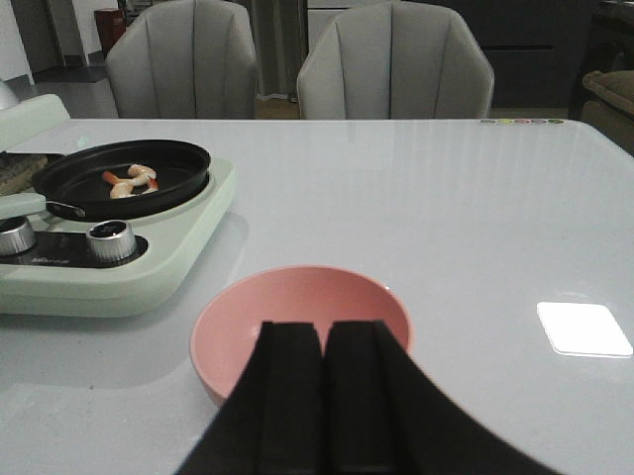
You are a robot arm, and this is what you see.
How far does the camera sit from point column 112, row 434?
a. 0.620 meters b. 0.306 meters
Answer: b. 0.306 meters
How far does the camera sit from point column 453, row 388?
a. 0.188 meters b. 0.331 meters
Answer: b. 0.331 meters
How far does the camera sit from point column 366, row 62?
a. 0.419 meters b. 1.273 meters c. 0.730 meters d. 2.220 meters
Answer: b. 1.273 meters
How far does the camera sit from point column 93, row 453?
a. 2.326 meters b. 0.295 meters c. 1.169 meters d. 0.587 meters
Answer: b. 0.295 meters
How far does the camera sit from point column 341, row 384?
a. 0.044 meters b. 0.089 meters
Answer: b. 0.089 meters
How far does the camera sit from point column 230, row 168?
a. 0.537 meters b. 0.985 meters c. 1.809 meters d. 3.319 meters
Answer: a. 0.537 meters
